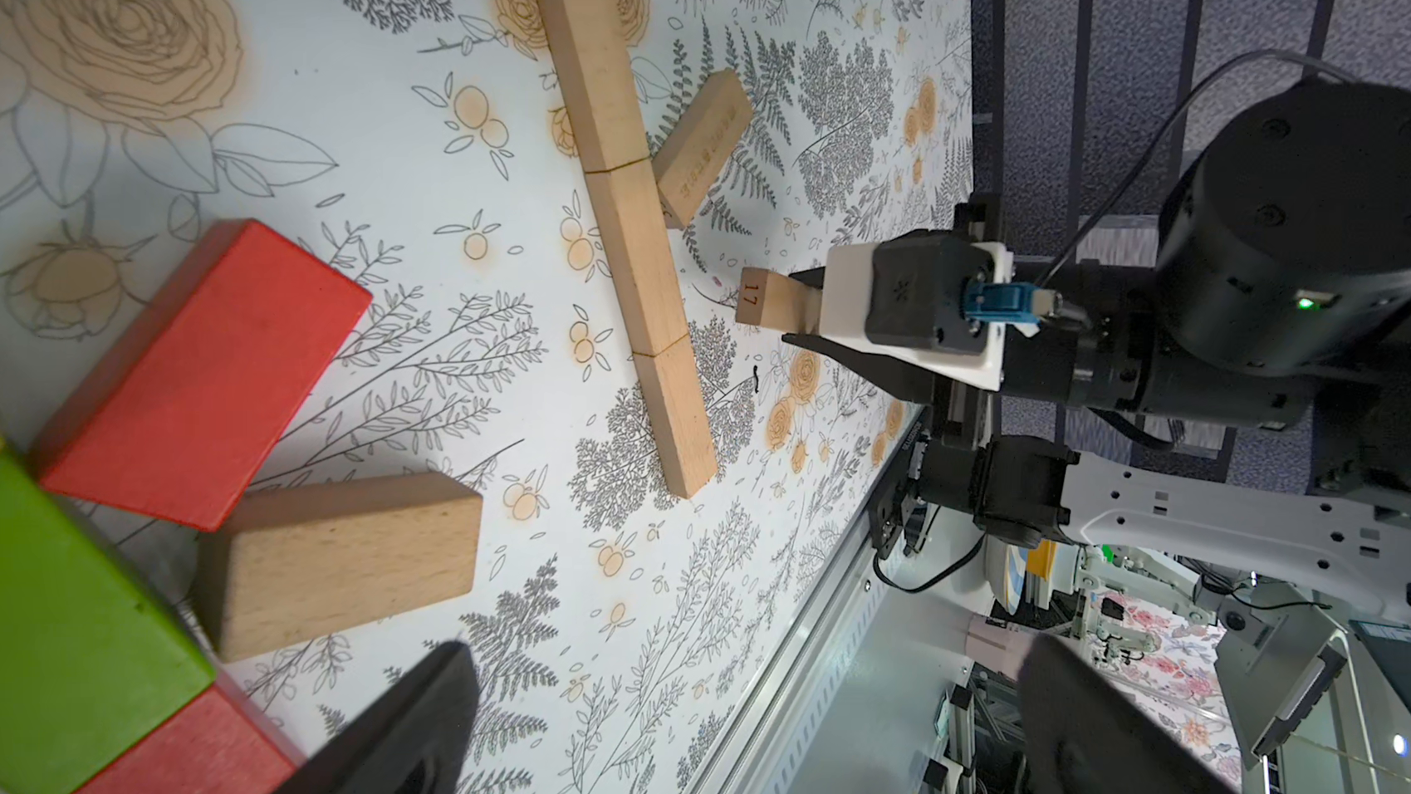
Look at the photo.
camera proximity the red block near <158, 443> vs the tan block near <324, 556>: The red block.
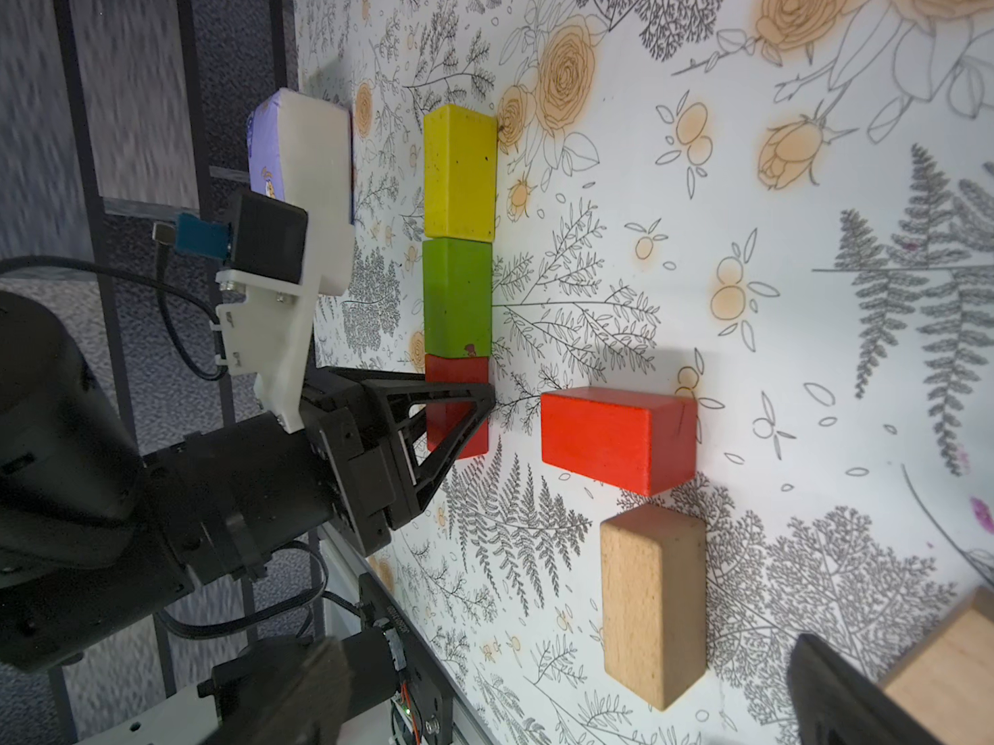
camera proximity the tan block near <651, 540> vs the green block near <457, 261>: The tan block.
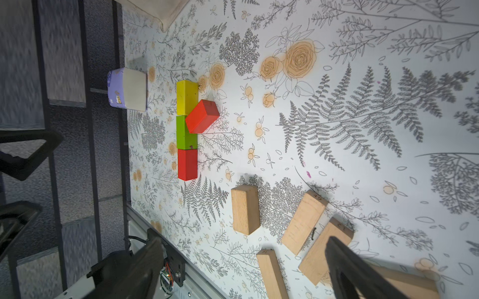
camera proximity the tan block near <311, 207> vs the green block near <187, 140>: The tan block.
